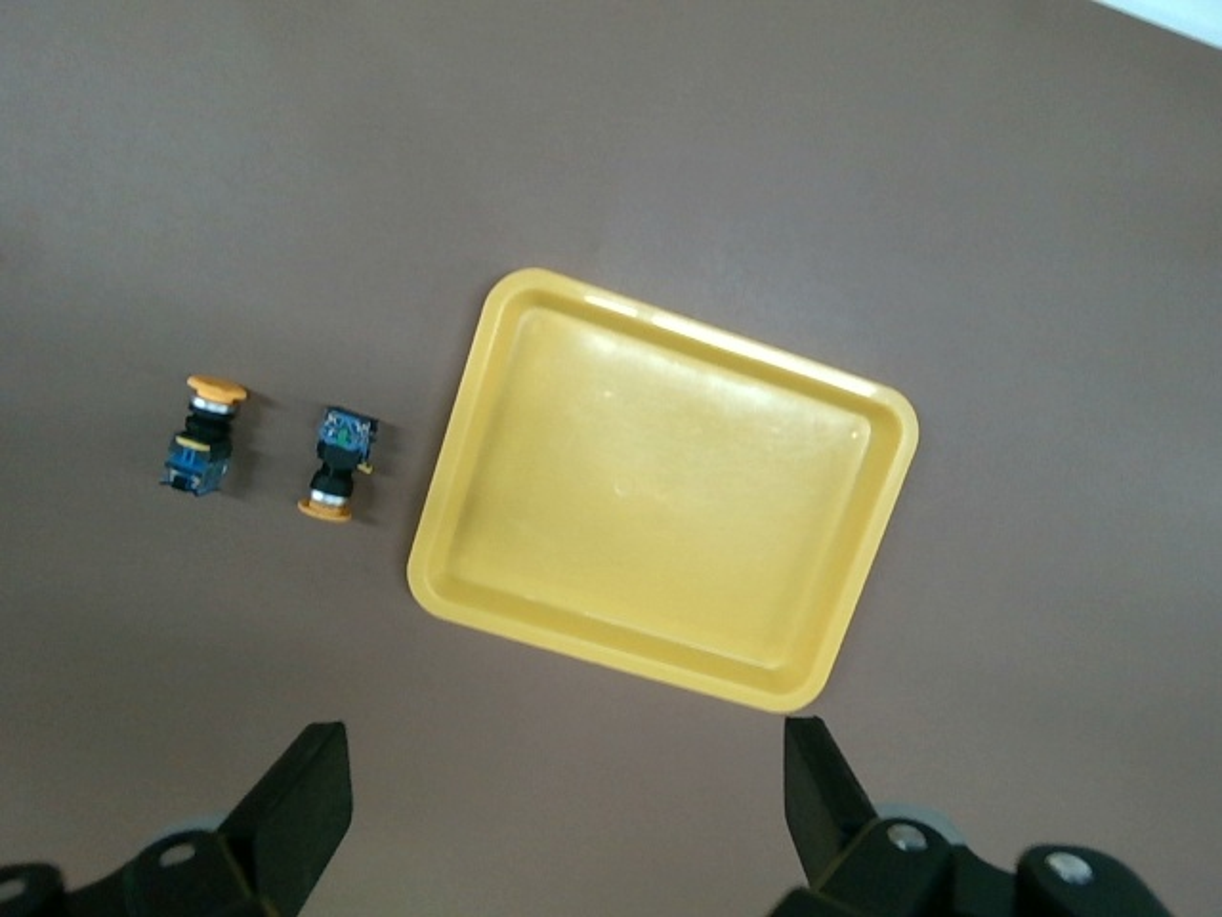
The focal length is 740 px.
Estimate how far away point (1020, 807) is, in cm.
62.7
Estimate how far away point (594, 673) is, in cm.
58.9
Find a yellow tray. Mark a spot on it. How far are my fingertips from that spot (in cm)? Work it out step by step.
Where the fingertips would meet: pixel (566, 730), depth ≈ 16.4 cm
Yellow tray: pixel (661, 486), depth ≈ 57.0 cm
Ahead = object depth − fingertip depth = 57.0 − 16.4 = 40.6 cm
Right of the fingertips ≈ 4.6 cm
Down from the fingertips ≈ -4.1 cm
Total distance = √(ahead² + right² + down²) = √(40.6² + 4.6² + (-4.1)²) = 41.1 cm
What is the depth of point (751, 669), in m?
0.591
